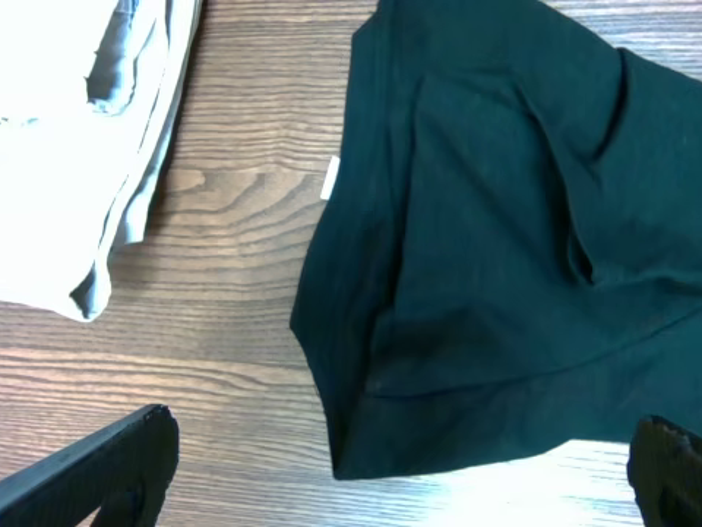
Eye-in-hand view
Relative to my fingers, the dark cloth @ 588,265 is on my right.
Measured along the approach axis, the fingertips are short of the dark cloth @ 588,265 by 0.18 meters.
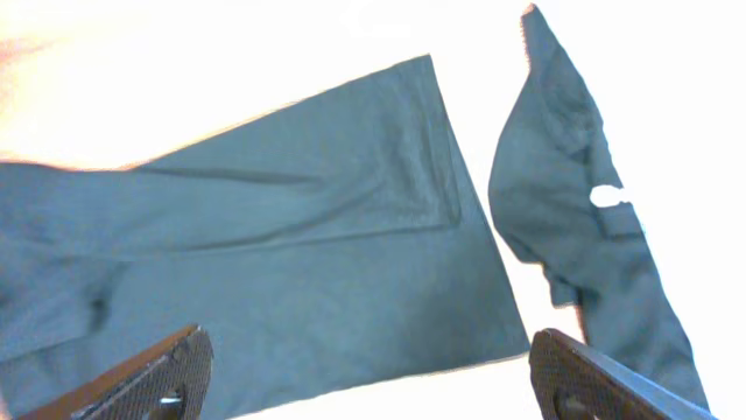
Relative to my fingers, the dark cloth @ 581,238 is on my right.
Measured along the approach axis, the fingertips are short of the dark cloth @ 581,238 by 0.22 meters.
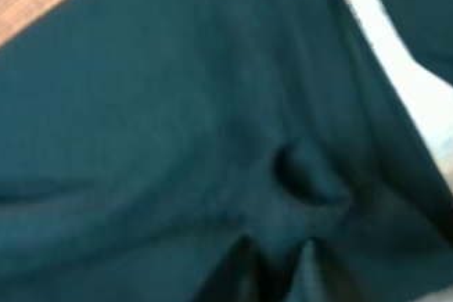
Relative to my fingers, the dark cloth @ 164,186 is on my left.
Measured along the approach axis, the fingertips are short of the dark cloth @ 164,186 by 0.10 meters.
